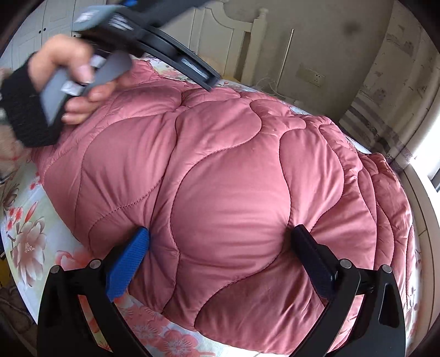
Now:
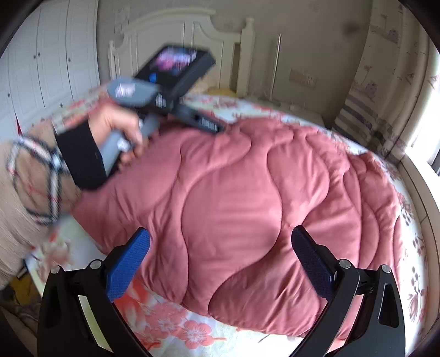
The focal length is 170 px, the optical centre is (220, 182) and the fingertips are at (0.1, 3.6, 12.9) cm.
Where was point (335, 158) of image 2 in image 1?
[351, 154]
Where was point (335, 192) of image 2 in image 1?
[350, 194]
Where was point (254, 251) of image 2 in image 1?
[257, 258]
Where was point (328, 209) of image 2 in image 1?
[341, 213]
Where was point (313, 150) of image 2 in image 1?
[327, 142]
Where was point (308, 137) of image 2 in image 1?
[322, 128]
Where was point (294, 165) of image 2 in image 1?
[310, 157]
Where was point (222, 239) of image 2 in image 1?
[218, 241]
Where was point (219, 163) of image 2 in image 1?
[222, 144]
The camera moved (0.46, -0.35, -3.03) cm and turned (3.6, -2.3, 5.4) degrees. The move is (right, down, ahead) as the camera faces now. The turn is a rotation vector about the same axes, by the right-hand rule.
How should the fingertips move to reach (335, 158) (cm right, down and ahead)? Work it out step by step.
Match in image 1: (351, 154)
Lens distortion: too large to triangulate
Depth by eye ≈ 17.6 cm
Right of the camera ≈ 14.4 cm
Down from the camera ≈ -3.0 cm
Offset = (right, down, depth) − fingertips = (14.4, -3.0, 17.6) − (0.1, 3.6, 12.9) = (14.3, -6.6, 4.7) cm
Would the fingertips close on that exact spot? no
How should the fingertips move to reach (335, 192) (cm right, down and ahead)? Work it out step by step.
Match in image 1: (350, 194)
Lens distortion: too large to triangulate
Depth by eye ≈ 14.5 cm
Right of the camera ≈ 11.7 cm
Down from the camera ≈ 1.1 cm
Offset = (right, down, depth) − fingertips = (11.7, 1.1, 14.5) − (0.1, 3.6, 12.9) = (11.6, -2.5, 1.6) cm
Would the fingertips close on that exact spot? no
